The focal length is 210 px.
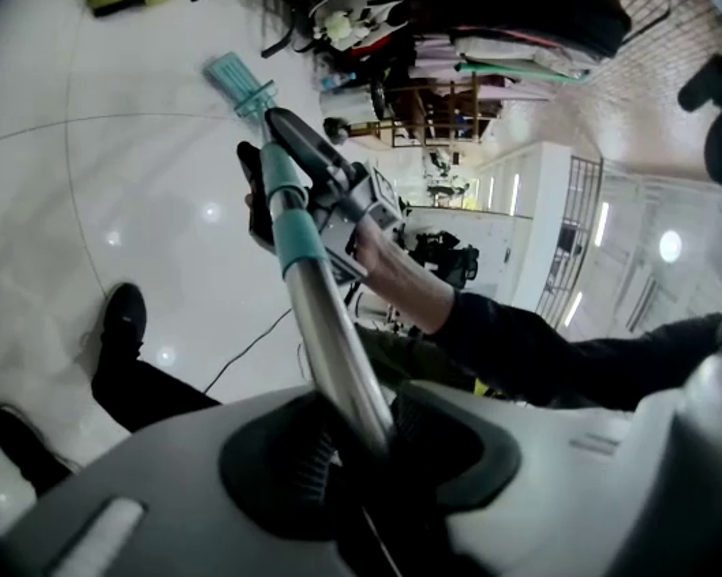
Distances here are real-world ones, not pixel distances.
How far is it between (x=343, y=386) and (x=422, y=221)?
307.4 centimetres

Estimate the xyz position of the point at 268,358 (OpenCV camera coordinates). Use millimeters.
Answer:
(-389, 292, 796)

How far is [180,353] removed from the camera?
460mm

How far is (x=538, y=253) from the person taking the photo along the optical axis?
3245 millimetres

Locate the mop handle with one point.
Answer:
[333, 337]

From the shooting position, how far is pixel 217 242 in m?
0.536

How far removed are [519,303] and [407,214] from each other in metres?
3.138

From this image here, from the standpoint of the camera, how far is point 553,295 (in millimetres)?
3550

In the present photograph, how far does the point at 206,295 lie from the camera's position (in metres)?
0.527

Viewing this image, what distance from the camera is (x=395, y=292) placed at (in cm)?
26.0

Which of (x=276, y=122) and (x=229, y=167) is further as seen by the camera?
(x=229, y=167)

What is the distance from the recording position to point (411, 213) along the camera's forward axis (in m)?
2.827

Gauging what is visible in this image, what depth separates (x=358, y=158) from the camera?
1.332 m

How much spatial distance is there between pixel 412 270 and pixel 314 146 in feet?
0.604

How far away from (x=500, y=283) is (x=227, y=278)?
12.765 feet

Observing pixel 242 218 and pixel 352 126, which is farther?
pixel 352 126

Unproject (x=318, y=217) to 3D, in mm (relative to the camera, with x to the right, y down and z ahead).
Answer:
(-44, -74, 204)

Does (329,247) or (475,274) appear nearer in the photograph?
(329,247)
